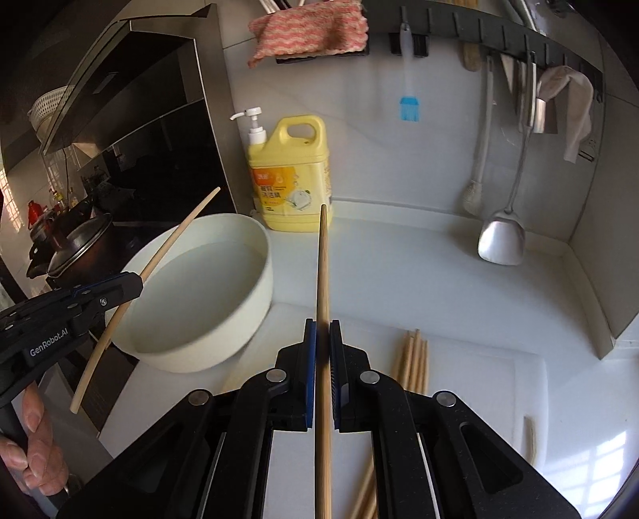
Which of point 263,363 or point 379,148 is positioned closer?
point 263,363

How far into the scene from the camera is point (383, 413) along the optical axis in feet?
0.193

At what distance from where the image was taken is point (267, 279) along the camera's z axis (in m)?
0.303

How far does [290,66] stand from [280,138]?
0.499 ft

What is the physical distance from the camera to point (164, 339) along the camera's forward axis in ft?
0.938

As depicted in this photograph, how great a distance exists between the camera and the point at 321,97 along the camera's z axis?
351 mm

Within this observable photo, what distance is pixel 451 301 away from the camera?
31.7 centimetres

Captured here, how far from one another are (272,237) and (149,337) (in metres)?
0.291

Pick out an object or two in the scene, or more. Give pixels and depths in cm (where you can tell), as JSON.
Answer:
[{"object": "white desk", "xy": [579, 447]}, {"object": "counter", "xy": [399, 288], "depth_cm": 34.7}]

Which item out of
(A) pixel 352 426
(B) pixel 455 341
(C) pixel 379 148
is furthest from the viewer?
(C) pixel 379 148

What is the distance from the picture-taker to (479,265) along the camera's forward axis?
362 mm

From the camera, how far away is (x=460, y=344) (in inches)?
10.15

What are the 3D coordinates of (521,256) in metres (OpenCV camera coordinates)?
(0.352, -0.029, 0.325)

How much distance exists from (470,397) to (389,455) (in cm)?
23.9

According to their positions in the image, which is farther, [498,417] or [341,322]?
[341,322]

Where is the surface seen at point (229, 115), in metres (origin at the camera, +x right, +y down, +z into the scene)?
(-0.183, -0.314, 0.392)

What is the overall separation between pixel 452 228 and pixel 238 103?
49.4 cm

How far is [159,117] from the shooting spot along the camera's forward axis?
359mm
